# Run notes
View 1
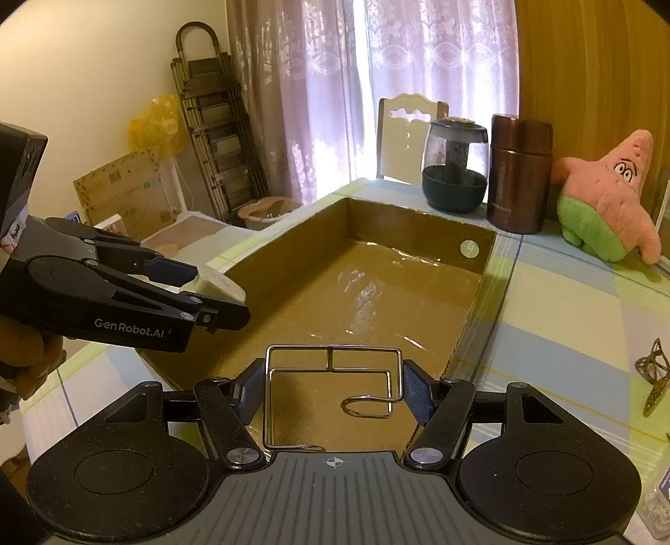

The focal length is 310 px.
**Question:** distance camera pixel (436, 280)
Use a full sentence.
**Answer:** From the viewpoint of this photo, pixel (436, 280) is 36.3 centimetres away.

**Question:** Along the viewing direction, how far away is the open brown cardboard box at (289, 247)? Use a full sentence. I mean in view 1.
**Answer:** The camera is separated from the open brown cardboard box at (289, 247) by 35.6 centimetres.

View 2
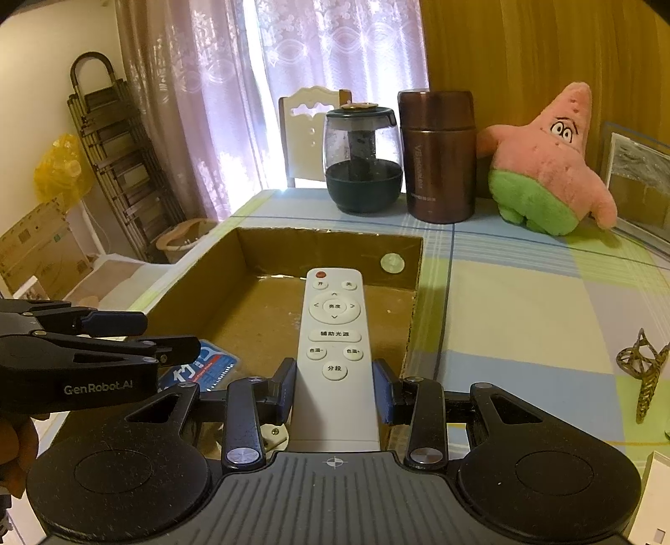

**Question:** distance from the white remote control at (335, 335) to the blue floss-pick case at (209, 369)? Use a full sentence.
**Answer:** The straight-line distance between the white remote control at (335, 335) and the blue floss-pick case at (209, 369) is 13.0 centimetres.

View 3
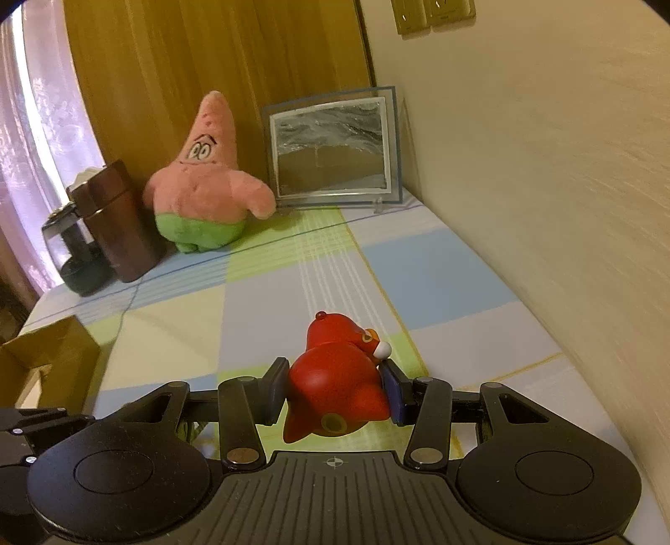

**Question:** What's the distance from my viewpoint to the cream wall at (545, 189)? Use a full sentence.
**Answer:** Looking through the camera, the cream wall at (545, 189) is about 19.1 centimetres away.

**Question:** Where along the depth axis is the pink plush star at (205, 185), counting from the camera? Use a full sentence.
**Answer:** As far as I can tell, the pink plush star at (205, 185) is 39.3 centimetres from the camera.

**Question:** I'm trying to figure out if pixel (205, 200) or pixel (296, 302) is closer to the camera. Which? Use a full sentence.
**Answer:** Between pixel (205, 200) and pixel (296, 302), the lens is nearest to pixel (296, 302).

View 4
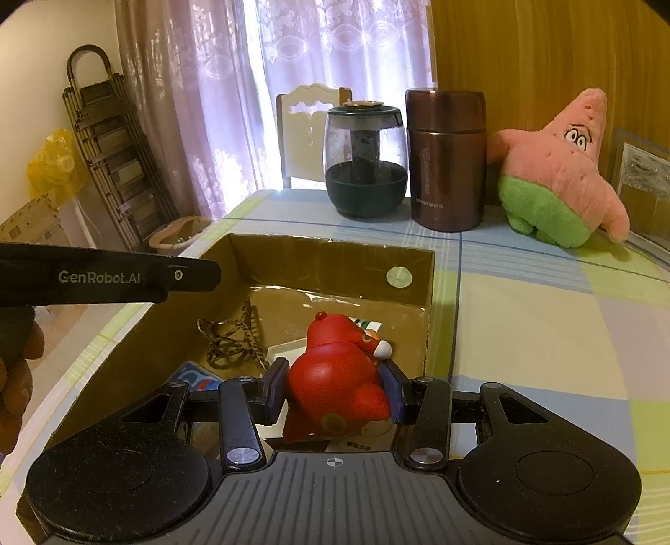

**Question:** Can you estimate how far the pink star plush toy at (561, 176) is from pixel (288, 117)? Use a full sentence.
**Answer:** The pink star plush toy at (561, 176) lies at a distance from pixel (288, 117) of about 111.3 centimetres.

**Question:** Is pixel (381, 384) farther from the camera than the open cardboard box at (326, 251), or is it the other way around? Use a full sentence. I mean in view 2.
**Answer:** Between the open cardboard box at (326, 251) and pixel (381, 384), the one that lies farther from the camera is the open cardboard box at (326, 251).

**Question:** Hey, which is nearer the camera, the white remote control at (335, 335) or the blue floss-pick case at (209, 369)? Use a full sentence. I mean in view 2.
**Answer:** Of the white remote control at (335, 335) and the blue floss-pick case at (209, 369), the one in front from the camera's view is the white remote control.

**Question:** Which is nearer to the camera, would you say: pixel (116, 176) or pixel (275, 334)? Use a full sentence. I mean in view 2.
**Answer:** Between pixel (116, 176) and pixel (275, 334), the one closer to the camera is pixel (275, 334).

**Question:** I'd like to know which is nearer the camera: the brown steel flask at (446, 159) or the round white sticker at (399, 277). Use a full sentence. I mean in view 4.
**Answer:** Comparing the brown steel flask at (446, 159) and the round white sticker at (399, 277), the smaller distance from the camera belongs to the round white sticker.

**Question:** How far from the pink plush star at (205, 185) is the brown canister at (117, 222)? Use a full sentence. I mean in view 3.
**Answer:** The distance of the brown canister at (117, 222) from the pink plush star at (205, 185) is about 17.5 centimetres.

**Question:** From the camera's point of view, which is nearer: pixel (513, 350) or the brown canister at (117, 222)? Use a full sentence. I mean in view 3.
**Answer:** Comparing how far pixel (513, 350) and the brown canister at (117, 222) are from the camera, the nearer is pixel (513, 350).

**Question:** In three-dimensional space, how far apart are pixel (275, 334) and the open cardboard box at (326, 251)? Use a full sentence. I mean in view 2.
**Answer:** The segment joining pixel (275, 334) and the open cardboard box at (326, 251) has a length of 10.3 centimetres.

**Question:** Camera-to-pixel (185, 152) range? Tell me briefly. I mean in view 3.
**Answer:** Pixel (185, 152) appears at a camera distance of 41.0 centimetres.

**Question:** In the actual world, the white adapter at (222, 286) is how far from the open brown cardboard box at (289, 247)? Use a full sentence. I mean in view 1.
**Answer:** The open brown cardboard box at (289, 247) lies at a distance from the white adapter at (222, 286) of about 16.0 centimetres.

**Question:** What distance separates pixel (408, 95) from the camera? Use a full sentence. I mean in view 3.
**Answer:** The estimated depth of pixel (408, 95) from the camera is 36.3 centimetres.

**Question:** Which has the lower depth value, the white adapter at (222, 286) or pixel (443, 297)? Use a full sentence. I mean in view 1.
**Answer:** Of the white adapter at (222, 286) and pixel (443, 297), the lower depth value goes to the white adapter at (222, 286).

